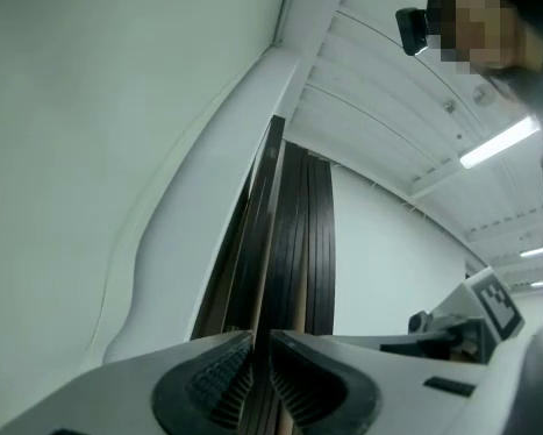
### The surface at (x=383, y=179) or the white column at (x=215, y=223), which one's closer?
The white column at (x=215, y=223).

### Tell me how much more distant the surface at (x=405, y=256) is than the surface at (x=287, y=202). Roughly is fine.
1.3 m.

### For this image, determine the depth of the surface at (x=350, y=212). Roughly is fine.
2.1 m.

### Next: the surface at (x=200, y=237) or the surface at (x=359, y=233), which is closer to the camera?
The surface at (x=200, y=237).

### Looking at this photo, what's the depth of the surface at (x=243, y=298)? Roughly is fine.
0.5 m.

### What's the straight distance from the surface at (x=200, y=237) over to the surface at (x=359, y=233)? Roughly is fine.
2.0 m.

